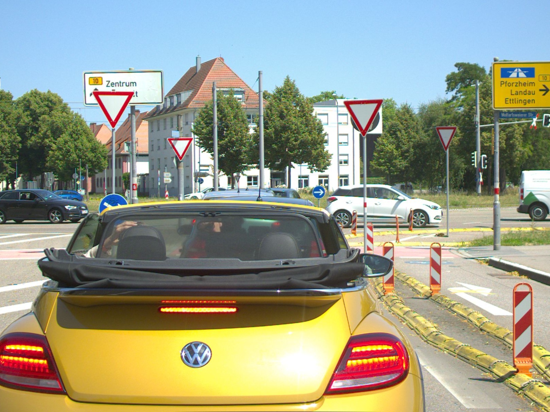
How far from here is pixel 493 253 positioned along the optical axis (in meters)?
27.1

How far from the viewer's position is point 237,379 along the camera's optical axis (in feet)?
13.8

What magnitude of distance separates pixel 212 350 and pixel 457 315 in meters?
10.4

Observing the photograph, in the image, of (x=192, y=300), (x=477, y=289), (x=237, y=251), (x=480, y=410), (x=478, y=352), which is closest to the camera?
(x=192, y=300)

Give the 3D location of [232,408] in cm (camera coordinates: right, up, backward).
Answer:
(-15, -71, -415)

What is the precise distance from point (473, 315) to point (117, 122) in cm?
1067

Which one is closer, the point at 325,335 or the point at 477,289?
the point at 325,335

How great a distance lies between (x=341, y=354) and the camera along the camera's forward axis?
4340 mm

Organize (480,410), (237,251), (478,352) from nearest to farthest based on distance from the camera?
1. (237,251)
2. (480,410)
3. (478,352)

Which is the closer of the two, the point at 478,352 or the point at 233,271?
the point at 233,271

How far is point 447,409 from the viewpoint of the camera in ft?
26.8

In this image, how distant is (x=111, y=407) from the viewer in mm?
4171

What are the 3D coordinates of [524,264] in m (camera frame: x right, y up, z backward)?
(4.66, -1.08, -22.02)

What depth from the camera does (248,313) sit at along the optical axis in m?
4.28

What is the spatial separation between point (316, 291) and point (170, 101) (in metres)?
23.0

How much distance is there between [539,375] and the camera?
946 centimetres

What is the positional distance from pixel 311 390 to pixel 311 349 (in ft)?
0.50

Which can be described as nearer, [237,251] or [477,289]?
[237,251]

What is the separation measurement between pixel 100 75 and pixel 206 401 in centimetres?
2352

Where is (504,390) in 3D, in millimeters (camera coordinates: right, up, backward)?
(1748, -1395, -8981)

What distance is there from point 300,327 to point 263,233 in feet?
3.97

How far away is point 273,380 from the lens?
419cm

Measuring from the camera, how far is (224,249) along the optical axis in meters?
5.55
